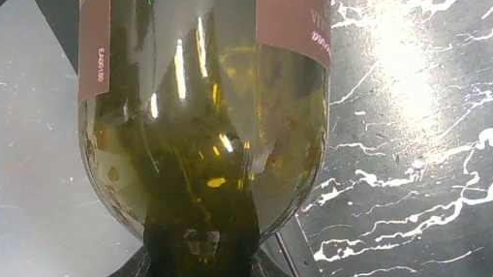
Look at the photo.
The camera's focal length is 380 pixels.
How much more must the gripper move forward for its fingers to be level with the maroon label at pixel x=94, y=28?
about 0.6 inches
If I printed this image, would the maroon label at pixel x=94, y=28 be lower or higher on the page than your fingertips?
higher
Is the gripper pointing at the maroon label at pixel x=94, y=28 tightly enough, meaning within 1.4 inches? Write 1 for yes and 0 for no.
0
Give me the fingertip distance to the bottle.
about 3.2 inches
